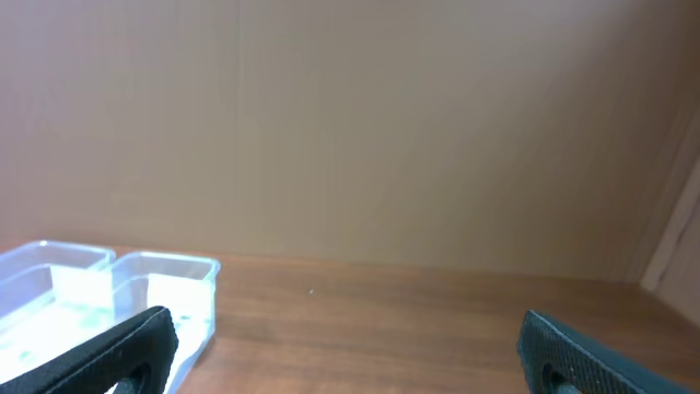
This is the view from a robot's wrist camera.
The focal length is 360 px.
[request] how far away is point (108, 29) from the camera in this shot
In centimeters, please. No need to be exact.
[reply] Around 55 centimeters.
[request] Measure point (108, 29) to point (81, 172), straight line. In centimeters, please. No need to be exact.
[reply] It comes to 26 centimeters.
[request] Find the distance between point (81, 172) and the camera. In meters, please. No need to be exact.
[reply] About 0.64 meters.
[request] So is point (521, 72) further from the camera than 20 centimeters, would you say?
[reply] Yep.
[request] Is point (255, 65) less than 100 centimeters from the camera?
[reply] Yep.
